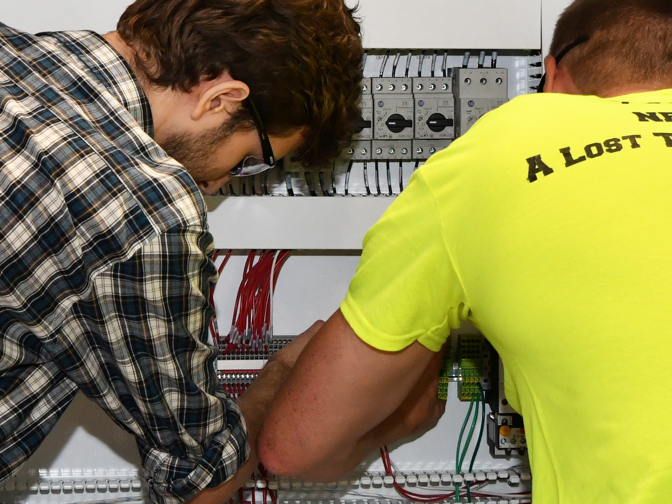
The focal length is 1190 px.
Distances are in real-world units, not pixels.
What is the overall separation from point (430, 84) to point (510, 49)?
0.15 m

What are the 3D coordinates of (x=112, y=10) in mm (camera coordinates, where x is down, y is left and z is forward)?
(-425, 392, 2041)

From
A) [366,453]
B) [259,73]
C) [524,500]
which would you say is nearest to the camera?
[259,73]

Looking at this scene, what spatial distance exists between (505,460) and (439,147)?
61 centimetres

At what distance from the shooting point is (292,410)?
5.11 feet

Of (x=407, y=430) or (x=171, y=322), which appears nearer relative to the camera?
(x=171, y=322)

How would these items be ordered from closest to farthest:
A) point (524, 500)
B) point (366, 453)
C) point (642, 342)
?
point (642, 342) → point (366, 453) → point (524, 500)

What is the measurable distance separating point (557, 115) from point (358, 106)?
1.31 ft

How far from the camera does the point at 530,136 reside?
1.31 metres

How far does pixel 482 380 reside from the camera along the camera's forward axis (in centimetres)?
229

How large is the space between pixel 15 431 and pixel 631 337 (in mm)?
689

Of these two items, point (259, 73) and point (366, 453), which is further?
point (366, 453)

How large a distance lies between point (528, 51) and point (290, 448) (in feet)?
3.14

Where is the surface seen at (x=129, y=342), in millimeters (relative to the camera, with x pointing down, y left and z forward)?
(97, 223, 1281)

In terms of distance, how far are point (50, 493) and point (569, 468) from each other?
3.92 ft

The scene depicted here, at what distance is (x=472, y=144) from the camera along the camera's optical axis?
4.40ft

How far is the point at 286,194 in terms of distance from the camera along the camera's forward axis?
2.15 meters

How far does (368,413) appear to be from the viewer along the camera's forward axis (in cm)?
155

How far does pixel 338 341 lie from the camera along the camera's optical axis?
4.90 ft

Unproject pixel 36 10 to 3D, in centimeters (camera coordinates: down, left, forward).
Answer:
(-42, 52, 201)

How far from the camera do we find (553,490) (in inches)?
53.6

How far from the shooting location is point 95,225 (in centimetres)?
122

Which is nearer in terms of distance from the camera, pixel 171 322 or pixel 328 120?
pixel 171 322
